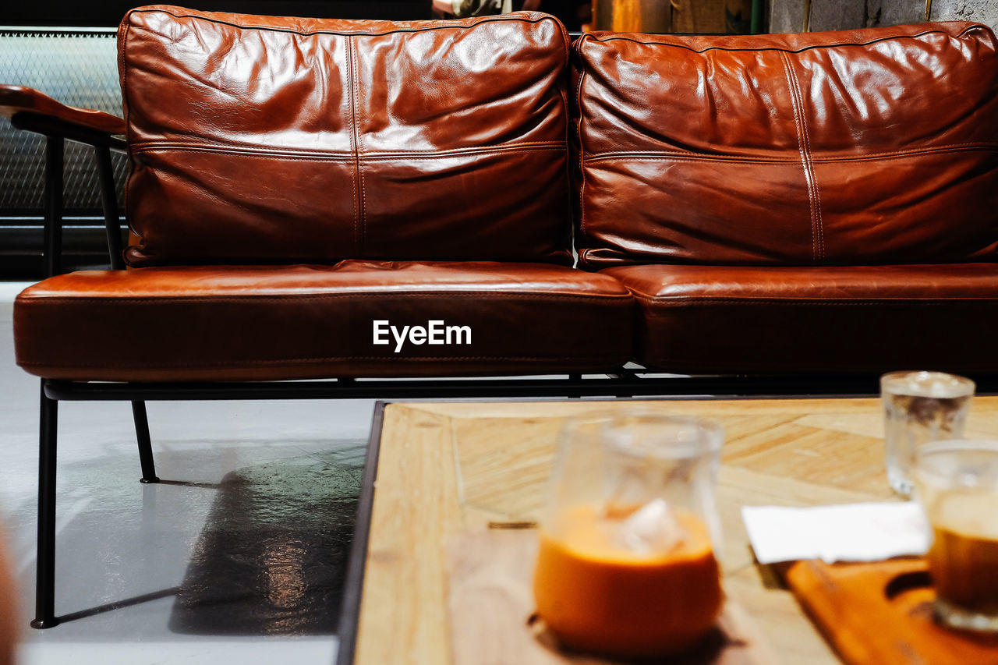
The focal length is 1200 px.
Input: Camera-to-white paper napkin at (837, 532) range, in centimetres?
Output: ~70 centimetres
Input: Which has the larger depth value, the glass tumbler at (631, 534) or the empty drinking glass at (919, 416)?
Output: the empty drinking glass
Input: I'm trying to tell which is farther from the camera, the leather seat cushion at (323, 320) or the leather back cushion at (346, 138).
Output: the leather back cushion
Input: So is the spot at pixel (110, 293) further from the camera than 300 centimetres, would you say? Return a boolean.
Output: false
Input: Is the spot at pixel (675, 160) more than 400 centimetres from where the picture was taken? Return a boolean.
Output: false
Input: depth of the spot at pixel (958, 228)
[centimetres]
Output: ~168 centimetres
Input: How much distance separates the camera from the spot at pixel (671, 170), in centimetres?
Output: ~167 centimetres
